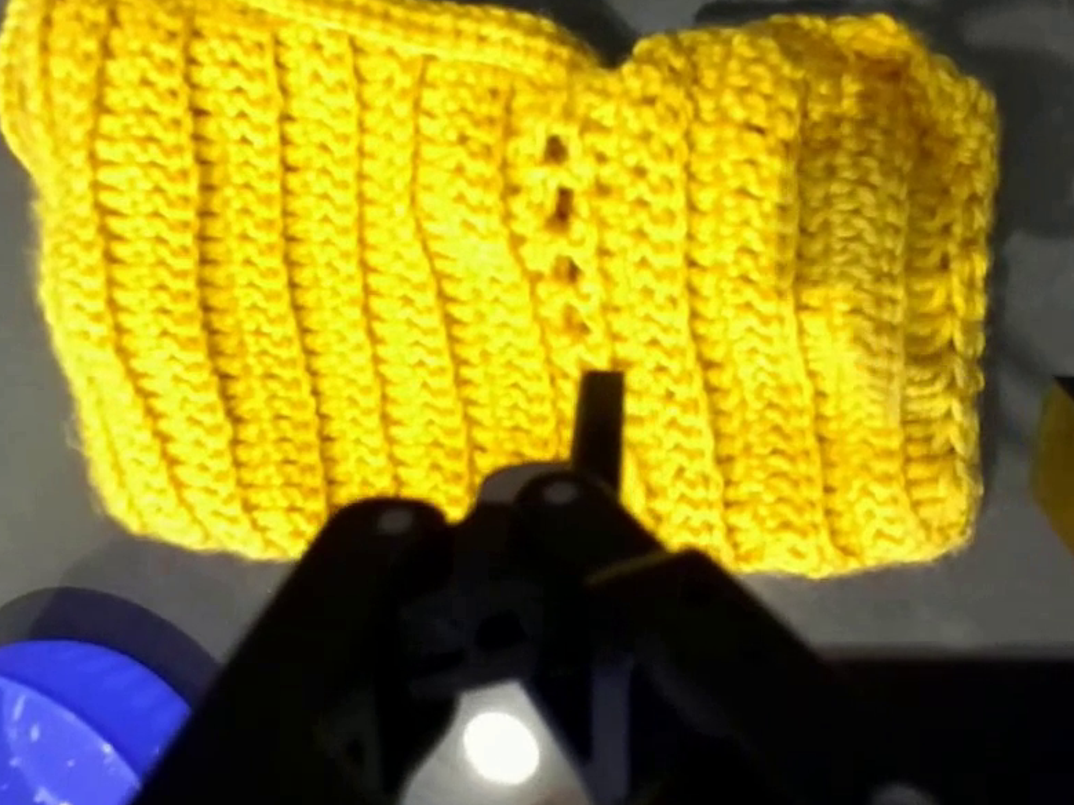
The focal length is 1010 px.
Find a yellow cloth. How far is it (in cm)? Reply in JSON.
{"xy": [394, 215], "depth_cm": 25.9}
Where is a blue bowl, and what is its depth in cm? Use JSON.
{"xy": [21, 732], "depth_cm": 39.2}
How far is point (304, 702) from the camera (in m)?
0.086
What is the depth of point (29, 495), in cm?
36.4
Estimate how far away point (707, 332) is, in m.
0.239
